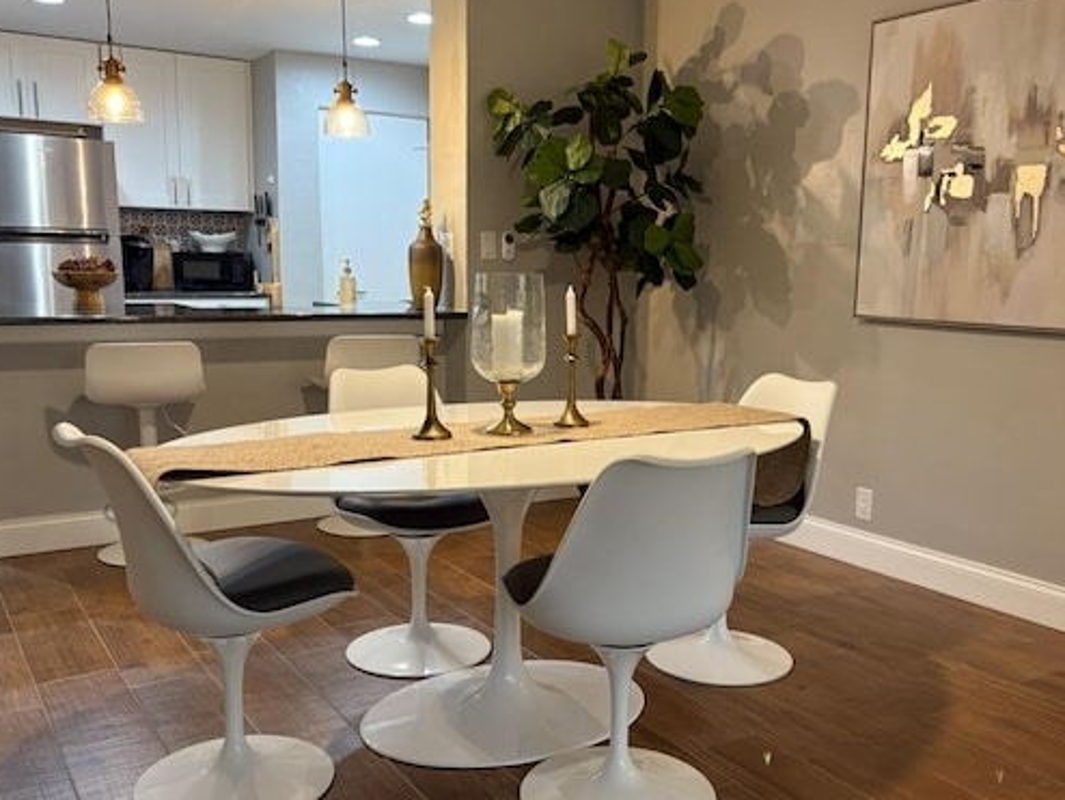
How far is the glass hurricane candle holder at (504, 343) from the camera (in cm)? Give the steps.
Edge pixels: (508, 271), (508, 436)
True size: about 37.0 cm
Size in the image = 436 - 271 = 165 px
Focal length: about 1020 px
Distance from the camera = focal length * true size / size in the image = 1020 * 37.0 / 165 = 228.7 cm
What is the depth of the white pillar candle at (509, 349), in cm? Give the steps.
Edge pixels: (507, 310), (507, 381)
True size: about 15.9 cm
Size in the image = 381 - 310 = 71 px
Distance from the camera = focal length * true size / size in the image = 1020 * 15.9 / 71 = 228.4 cm
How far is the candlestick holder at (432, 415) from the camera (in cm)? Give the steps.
Edge pixels: (432, 337), (432, 441)
True size: about 23.5 cm
Size in the image = 441 - 337 = 104 px
Distance from the camera = focal length * true size / size in the image = 1020 * 23.5 / 104 = 230.5 cm
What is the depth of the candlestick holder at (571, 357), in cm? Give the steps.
Edge pixels: (571, 335), (571, 429)
True size: about 23.6 cm
Size in the image = 429 - 335 = 94 px
Distance from the camera = focal length * true size / size in the image = 1020 * 23.6 / 94 = 256.1 cm
